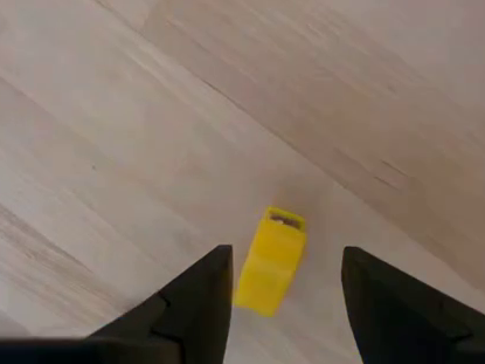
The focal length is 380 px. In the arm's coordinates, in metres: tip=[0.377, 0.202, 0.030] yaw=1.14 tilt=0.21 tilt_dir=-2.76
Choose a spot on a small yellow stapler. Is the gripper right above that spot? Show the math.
Small yellow stapler: pixel (270, 261)
Spot straight below the gripper: (296, 243)
Gap right in the picture ~ -0.008 m
Gap up in the picture ~ -0.006 m
Picture right, in the arm's axes = (cos(yaw), sin(yaw)) = (cos(1.14), sin(1.14)) = (0.418, 0.909)
Picture up, in the arm's axes = (-sin(yaw), cos(yaw)) = (-0.909, 0.418)
Move = gap right * picture right + gap up * picture up = -0.008 * (0.418, 0.909) + (-0.006) * (-0.909, 0.418) = (0.002, -0.010) m
Goal = tip + move = (0.377, 0.202) + (0.002, -0.010) = (0.379, 0.192) m
Distance to move = sqrt(0.002**2 + (-0.010)**2) = 0.010 m
Lined up (within 0.02 m)? 0.010 < 0.02, so yes
